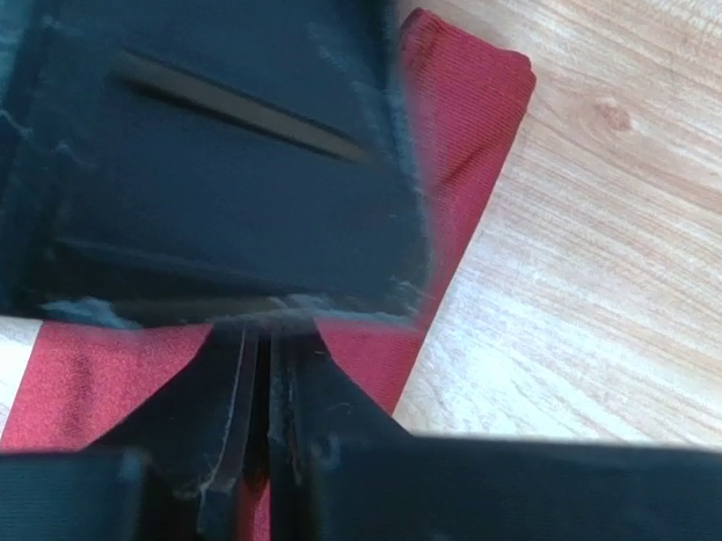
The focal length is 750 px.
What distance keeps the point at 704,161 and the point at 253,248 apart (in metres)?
0.137

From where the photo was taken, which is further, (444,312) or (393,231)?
(444,312)

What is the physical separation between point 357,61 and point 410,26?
0.090 meters

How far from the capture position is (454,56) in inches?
6.95

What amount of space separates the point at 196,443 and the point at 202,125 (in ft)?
0.113

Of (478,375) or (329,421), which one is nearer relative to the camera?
(329,421)

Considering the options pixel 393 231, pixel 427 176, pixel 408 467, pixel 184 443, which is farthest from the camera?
pixel 427 176

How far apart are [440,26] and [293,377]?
0.104 meters

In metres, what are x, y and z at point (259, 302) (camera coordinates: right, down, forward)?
(-0.013, 0.004, 0.090)

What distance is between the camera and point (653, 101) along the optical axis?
0.183 m

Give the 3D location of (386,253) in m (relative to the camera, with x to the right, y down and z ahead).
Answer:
(0.003, -0.003, 0.106)

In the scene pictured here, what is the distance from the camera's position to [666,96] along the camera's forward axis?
0.183 meters

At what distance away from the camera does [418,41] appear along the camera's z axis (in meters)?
0.175

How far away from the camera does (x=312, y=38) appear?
8.6 centimetres

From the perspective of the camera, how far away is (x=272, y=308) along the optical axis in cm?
9.2

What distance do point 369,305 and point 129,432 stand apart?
38mm

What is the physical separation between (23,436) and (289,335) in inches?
3.95

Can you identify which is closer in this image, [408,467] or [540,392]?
[408,467]

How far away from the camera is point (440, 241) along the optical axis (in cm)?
18.3

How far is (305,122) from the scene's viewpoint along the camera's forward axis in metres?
0.088

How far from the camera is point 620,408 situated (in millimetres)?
191

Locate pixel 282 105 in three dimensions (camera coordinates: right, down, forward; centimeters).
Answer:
(-0.9, -1.9, 8.5)

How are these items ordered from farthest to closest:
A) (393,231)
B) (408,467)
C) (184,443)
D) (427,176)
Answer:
1. (427,176)
2. (393,231)
3. (184,443)
4. (408,467)
